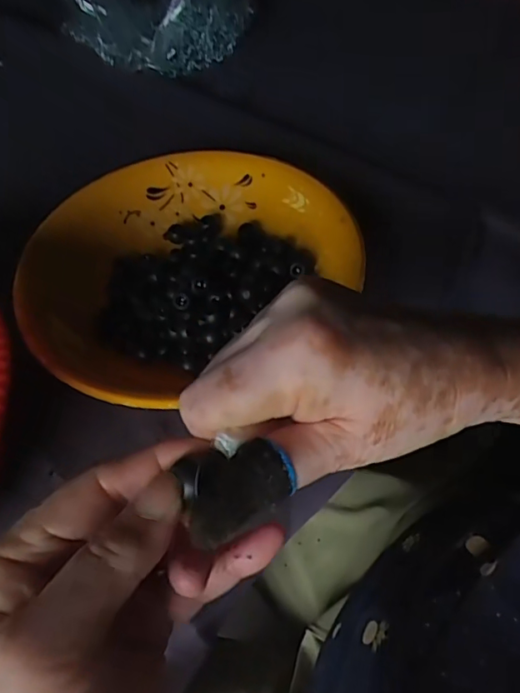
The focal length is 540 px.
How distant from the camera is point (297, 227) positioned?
16.80 inches

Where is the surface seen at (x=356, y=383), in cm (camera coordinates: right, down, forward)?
(3.1, 1.2, 17.1)

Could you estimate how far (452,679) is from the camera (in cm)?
24.2

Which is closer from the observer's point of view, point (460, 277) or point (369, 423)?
point (369, 423)

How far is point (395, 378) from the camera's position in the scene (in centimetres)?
17.4

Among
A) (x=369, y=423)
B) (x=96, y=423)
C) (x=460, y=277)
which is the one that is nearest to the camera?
(x=369, y=423)

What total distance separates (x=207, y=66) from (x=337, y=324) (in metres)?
0.554

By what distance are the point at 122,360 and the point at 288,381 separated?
0.219m

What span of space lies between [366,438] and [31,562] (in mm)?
109

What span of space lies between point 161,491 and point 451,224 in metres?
0.393

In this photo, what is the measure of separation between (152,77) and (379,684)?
0.592 metres

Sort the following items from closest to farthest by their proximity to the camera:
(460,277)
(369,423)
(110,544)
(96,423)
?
(110,544)
(369,423)
(96,423)
(460,277)

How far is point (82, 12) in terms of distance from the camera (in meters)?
0.557

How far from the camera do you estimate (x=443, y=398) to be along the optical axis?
182mm

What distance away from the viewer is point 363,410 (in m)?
0.175

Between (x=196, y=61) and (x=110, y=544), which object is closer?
(x=110, y=544)

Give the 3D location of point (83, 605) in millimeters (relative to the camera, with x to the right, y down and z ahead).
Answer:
(-46, 68, 141)

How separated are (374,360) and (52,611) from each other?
0.115 meters

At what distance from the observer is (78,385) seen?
13.08 inches

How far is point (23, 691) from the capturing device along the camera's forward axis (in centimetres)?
12.7

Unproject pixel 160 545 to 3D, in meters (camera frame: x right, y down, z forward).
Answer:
(-0.029, 0.058, 0.158)

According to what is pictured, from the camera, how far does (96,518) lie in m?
0.171

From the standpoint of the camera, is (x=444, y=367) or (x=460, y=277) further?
(x=460, y=277)
